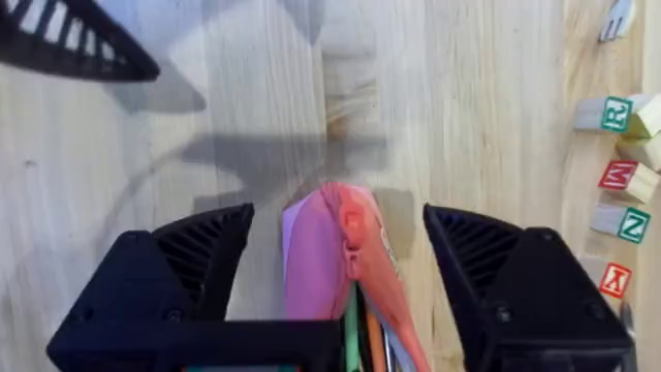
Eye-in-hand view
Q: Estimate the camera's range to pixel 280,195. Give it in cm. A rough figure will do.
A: approximately 32 cm
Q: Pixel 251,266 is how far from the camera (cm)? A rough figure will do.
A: approximately 32 cm
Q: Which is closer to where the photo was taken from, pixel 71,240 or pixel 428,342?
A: pixel 71,240
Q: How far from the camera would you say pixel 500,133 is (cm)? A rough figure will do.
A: approximately 35 cm
